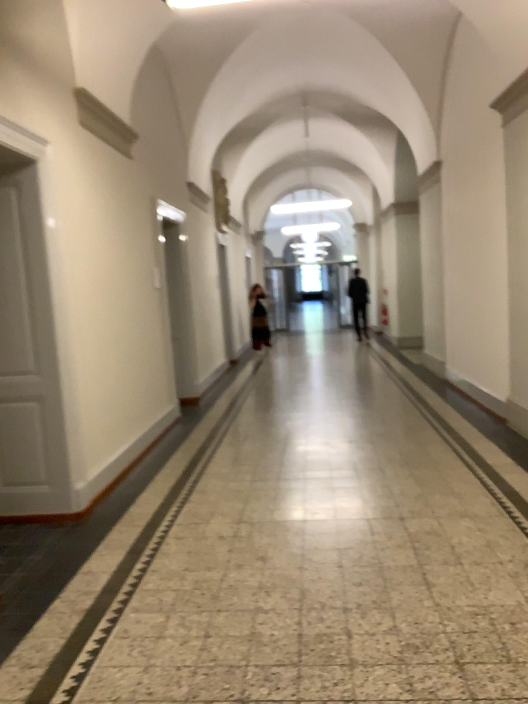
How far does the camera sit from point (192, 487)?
4.38 metres

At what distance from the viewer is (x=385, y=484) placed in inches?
165

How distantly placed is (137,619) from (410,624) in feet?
3.93

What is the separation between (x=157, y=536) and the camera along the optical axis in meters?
3.55

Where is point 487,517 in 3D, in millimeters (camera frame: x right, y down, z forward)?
(1326, 1000, 3535)

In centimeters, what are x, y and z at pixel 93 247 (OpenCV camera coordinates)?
(-133, -79, 458)

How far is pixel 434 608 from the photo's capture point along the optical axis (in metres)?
2.61

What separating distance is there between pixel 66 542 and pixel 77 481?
0.54 meters

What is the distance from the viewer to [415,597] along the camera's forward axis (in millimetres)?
2703

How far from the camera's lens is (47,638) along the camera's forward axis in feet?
8.38

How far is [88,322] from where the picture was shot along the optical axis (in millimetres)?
4438

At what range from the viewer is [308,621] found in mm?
2553

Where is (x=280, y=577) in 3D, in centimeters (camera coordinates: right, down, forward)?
(8, 113, 294)

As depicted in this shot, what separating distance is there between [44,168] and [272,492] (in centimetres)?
263

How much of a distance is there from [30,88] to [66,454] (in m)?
2.34

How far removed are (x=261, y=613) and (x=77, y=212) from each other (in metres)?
3.09

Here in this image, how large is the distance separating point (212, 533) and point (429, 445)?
7.43 ft

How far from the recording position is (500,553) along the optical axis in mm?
3088
